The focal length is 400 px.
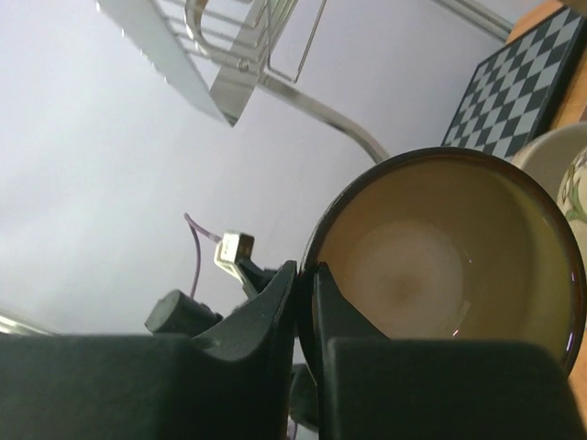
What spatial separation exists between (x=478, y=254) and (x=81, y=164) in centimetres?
85.3

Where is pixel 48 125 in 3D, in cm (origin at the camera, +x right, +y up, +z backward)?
(-49.2, 19.2, -82.7)

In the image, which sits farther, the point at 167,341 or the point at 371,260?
the point at 371,260

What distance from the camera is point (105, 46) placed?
811mm

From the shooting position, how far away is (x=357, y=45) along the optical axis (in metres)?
0.811

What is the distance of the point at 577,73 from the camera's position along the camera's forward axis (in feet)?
1.596

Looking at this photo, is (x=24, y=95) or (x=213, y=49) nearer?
(x=213, y=49)

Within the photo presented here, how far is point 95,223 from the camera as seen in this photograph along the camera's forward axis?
0.850 meters

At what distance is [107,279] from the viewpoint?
0.861 m

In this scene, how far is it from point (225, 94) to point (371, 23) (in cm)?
63.0

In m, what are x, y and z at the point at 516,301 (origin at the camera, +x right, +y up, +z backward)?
(0.097, -0.035, -0.163)

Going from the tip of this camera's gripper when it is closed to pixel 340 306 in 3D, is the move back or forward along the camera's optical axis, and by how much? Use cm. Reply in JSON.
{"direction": "back", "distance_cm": 5.2}

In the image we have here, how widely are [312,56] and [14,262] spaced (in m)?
0.752

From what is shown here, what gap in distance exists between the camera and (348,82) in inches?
32.23

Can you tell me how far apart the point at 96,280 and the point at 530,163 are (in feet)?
2.790

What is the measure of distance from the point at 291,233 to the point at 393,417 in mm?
822

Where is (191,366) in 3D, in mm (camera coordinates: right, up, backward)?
(-9, -13, -37)

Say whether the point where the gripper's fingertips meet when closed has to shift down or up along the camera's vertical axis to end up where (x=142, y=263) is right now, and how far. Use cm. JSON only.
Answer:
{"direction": "down", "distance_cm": 7.3}

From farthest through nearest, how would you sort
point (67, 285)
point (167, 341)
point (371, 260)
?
1. point (67, 285)
2. point (371, 260)
3. point (167, 341)

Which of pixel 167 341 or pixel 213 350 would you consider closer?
pixel 167 341

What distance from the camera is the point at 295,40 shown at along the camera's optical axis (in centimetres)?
81.1

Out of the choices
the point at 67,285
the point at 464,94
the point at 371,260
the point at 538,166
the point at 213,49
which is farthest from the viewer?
the point at 67,285

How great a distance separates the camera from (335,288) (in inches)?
4.42

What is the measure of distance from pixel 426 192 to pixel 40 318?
3.104ft

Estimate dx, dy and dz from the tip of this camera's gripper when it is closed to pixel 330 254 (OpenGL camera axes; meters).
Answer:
(0.009, 0.005, -0.002)

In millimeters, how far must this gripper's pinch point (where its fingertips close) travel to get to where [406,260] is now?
49

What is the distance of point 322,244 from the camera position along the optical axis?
139mm
